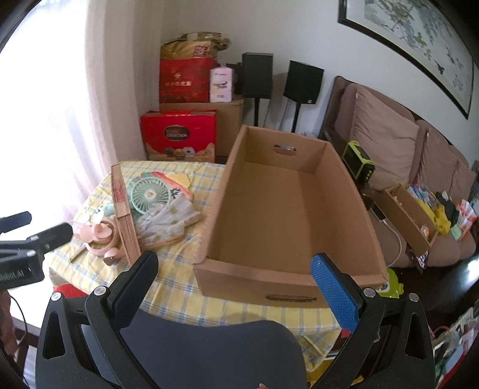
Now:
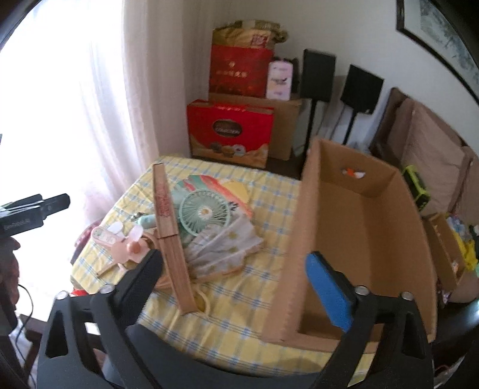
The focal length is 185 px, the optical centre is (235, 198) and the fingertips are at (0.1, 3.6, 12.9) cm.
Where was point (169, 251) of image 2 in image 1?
[124, 227]
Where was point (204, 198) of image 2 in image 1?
[149, 185]
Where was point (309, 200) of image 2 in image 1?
[227, 173]
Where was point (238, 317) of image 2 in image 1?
[182, 276]
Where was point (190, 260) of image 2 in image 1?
[140, 233]
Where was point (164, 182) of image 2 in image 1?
[120, 178]
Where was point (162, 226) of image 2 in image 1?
[118, 209]
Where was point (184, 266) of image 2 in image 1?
[135, 238]
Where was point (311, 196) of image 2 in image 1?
[229, 169]
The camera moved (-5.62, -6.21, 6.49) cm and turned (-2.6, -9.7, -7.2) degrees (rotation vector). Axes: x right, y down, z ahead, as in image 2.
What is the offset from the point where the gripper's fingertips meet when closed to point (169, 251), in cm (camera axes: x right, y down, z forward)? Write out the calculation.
Match in image 1: (124, 227)
Lens distortion: large, but it has little effect on this depth
Without the rotation = (124, 227) rotated by (2.6, 9.7, 7.2) degrees = (161, 205)
Disparity in y = 205 − 251 = -46 px
Pixels from centre = 205 − 198 = 7 px
Depth = (focal length × move down − pixels from centre × move ahead) / disparity = (185 × (-6.21) − 7 × 6.49) / (-46) = (-1148.85 − 45.43) / (-46) = -1194.28 / (-46) = 26.0 cm
Right of the camera ≈ -10.1 cm
Down from the camera ≈ 8.1 cm
From the fingertips = (right, down, depth) − fingertips = (-10.1, 8.1, 26.0) − (0.1, 3.6, 12.9) = (-10.2, 4.5, 13.1) cm
Between the fingers? no
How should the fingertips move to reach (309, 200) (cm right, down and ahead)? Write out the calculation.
Match in image 1: (227, 173)
Lens distortion: too large to triangulate
Depth ≈ 22.5 cm
Right of the camera ≈ 9.5 cm
Down from the camera ≈ 0.3 cm
From the fingertips = (right, down, depth) − fingertips = (9.5, 0.3, 22.5) − (0.1, 3.6, 12.9) = (9.4, -3.3, 9.6) cm
Between the fingers? no
